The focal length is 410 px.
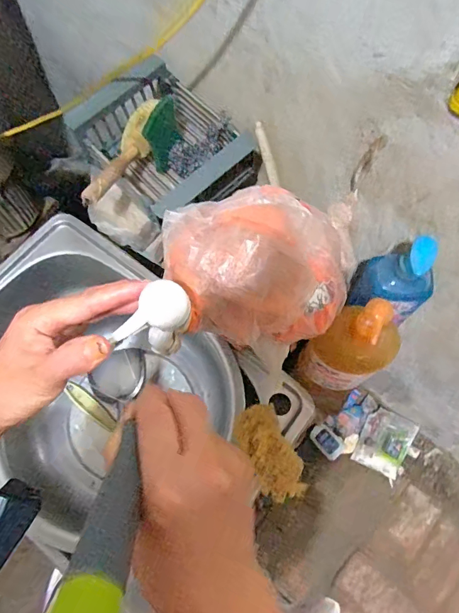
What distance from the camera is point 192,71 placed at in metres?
0.684

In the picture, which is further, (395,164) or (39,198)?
(39,198)

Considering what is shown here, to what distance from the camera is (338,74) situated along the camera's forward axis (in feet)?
1.655

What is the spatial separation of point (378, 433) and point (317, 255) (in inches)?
38.98

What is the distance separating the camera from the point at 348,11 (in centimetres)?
43.7

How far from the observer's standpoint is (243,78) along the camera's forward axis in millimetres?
607

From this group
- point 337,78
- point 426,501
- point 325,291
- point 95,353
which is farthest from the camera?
point 426,501

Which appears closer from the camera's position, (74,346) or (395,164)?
(74,346)

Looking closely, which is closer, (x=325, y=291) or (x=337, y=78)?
(x=325, y=291)

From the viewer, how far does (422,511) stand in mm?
1135

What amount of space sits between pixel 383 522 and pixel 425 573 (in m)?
0.151

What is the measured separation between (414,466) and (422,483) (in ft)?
0.169

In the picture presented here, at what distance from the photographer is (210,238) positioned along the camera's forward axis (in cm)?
29.1

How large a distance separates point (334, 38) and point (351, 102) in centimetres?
8.0

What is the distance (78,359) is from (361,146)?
47.8 centimetres

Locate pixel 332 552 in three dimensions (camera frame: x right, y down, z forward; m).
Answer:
(0.279, 0.667, 1.107)

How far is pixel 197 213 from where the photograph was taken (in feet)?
1.001

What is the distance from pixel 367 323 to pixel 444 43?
300 millimetres

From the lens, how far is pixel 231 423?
22.12 inches

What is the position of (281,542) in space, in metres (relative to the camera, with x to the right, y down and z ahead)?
(0.140, 0.639, 1.102)

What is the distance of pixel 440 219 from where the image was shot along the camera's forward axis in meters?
0.559

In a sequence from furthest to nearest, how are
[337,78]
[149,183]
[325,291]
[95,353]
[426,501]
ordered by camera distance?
1. [426,501]
2. [149,183]
3. [337,78]
4. [325,291]
5. [95,353]

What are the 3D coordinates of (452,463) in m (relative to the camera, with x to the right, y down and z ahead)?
(0.643, 0.453, 1.175)
